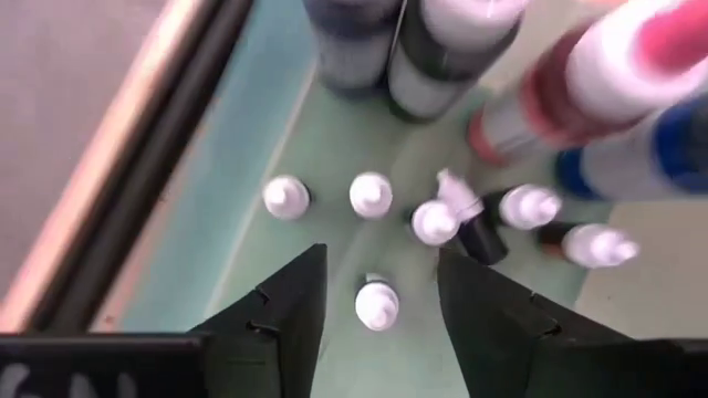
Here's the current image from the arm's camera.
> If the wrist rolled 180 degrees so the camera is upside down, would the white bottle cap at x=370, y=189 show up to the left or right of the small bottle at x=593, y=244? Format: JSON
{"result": "right"}
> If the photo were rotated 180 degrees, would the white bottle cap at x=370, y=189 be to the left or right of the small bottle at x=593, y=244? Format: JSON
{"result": "right"}
